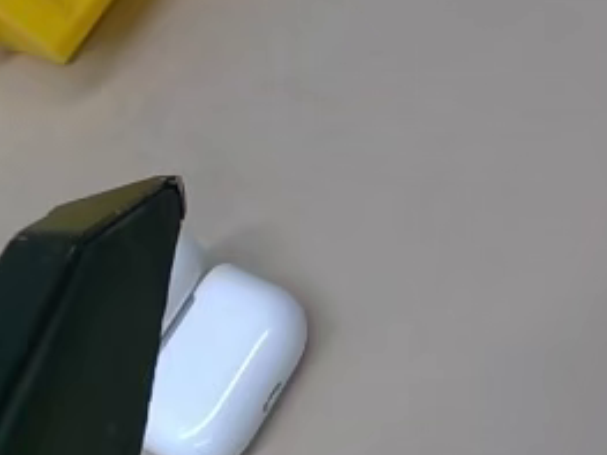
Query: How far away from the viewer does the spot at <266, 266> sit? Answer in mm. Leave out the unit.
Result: 259
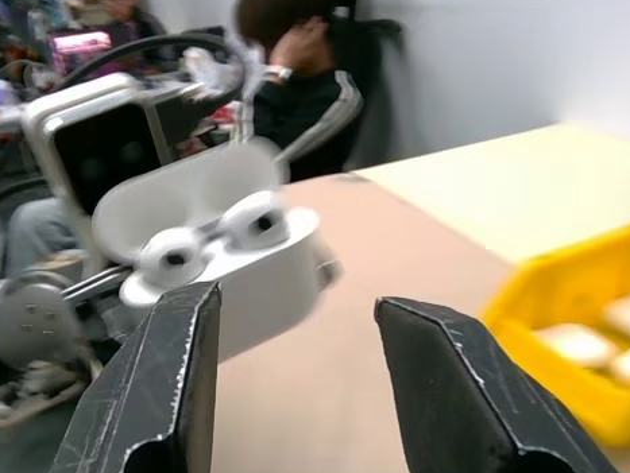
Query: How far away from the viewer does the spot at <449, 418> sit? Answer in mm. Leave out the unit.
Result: 72
